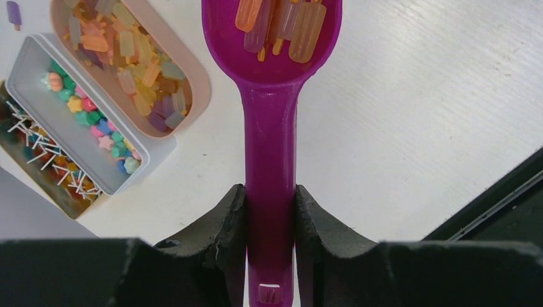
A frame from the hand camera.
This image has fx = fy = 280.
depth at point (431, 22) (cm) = 24.0
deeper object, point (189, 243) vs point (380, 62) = point (380, 62)
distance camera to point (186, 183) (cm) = 39.4
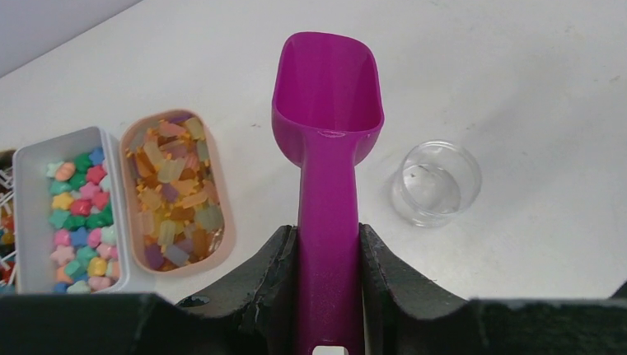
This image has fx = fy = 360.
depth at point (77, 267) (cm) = 38.1
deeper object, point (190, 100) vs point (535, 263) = point (190, 100)
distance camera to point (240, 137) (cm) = 46.0
